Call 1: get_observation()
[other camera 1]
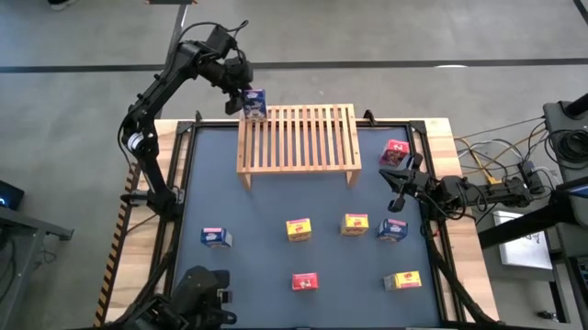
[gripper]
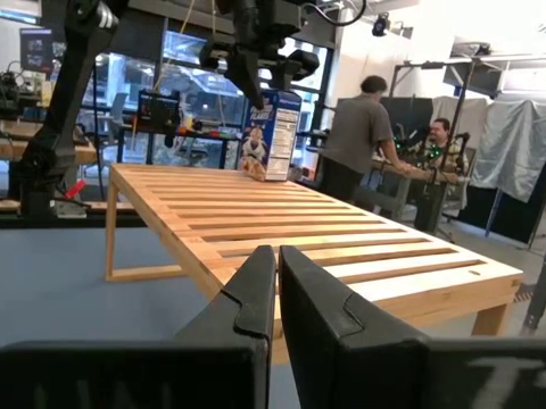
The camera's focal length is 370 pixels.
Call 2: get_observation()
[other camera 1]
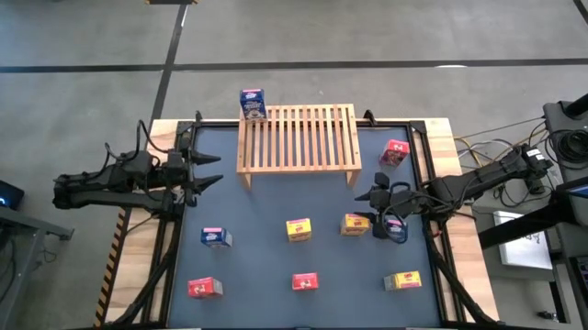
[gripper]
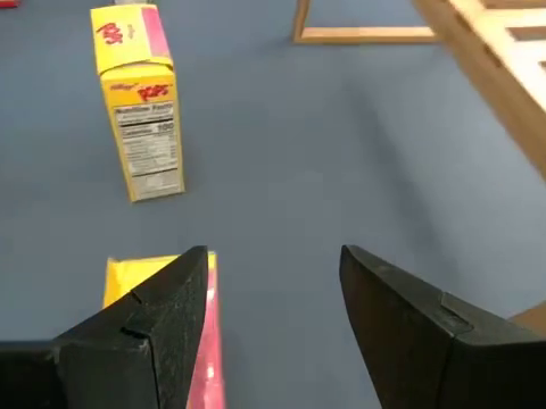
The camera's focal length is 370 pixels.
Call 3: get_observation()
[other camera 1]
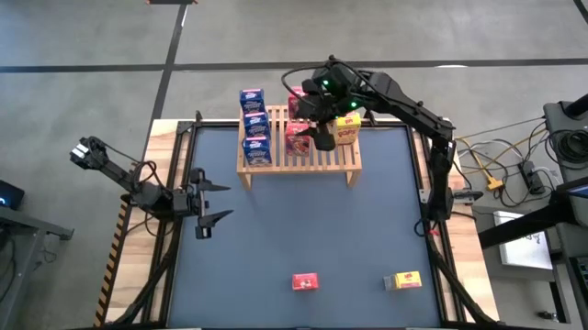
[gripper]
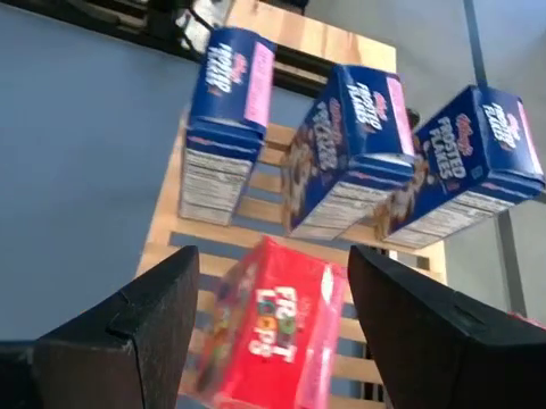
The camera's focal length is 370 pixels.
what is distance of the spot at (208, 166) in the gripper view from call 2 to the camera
Close to 0.326 m.
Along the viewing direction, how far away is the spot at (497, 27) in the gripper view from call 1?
Maybe 4.177 m.
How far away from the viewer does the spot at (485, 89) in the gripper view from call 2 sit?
Depth: 0.178 m.
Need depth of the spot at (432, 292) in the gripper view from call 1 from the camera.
0.241 m or so.
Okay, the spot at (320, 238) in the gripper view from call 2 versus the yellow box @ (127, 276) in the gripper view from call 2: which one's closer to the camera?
Looks like the yellow box @ (127, 276) in the gripper view from call 2.
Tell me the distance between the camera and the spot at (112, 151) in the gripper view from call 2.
Around 0.320 m.
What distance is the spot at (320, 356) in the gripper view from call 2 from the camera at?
Approximately 0.251 m.
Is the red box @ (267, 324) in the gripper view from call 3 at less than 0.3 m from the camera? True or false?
true
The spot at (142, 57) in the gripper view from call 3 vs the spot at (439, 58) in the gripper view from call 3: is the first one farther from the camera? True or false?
false
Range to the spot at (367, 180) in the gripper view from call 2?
Roughly 0.345 m.
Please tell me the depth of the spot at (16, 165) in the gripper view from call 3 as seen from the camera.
Around 0.427 m.
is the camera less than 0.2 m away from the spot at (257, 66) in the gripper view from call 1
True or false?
false
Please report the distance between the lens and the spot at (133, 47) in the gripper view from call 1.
Roughly 3.754 m from the viewpoint.
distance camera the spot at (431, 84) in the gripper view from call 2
The spot at (431, 84) in the gripper view from call 2 sits about 0.441 m away.
